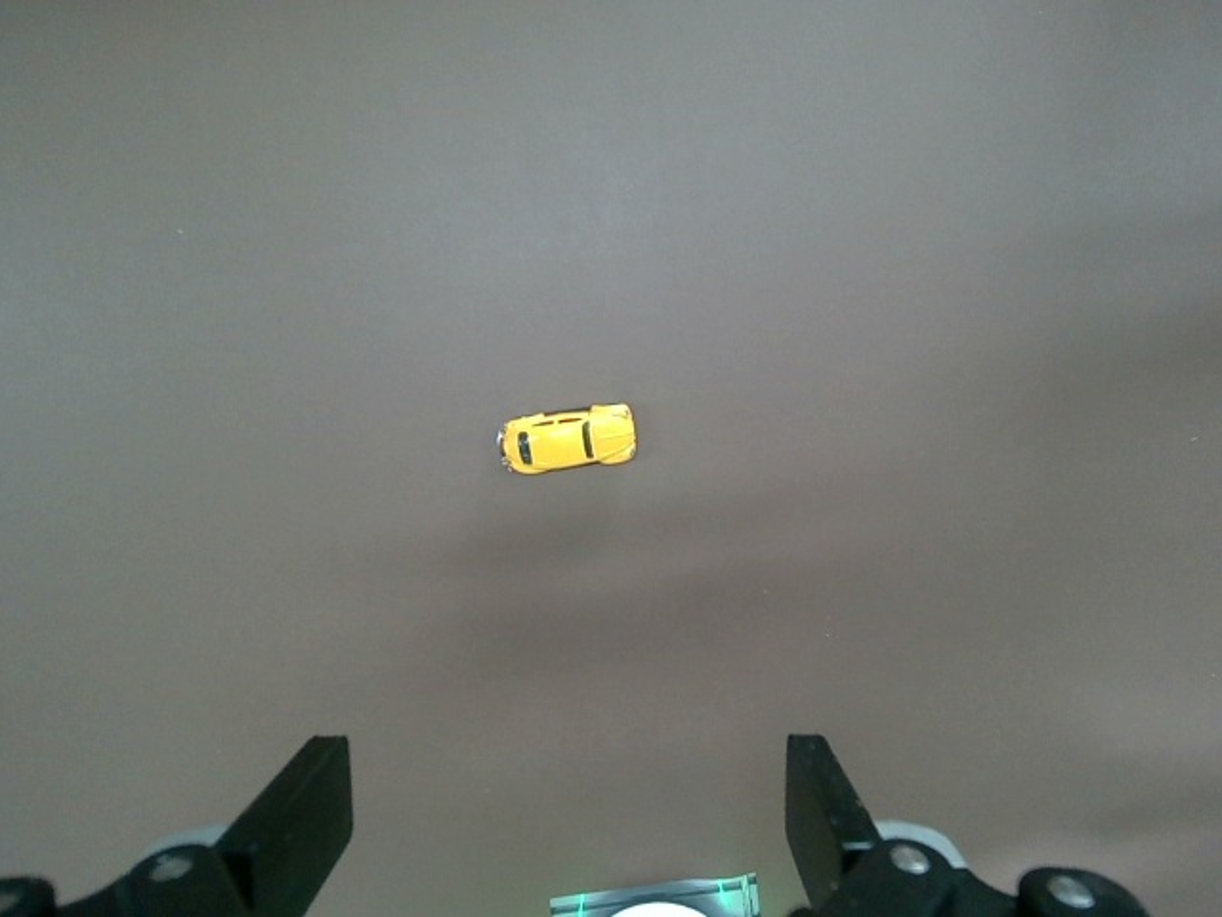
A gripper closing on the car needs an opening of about 4.4 centimeters.
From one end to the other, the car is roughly 10.8 centimeters.
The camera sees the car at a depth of 58.4 centimeters.
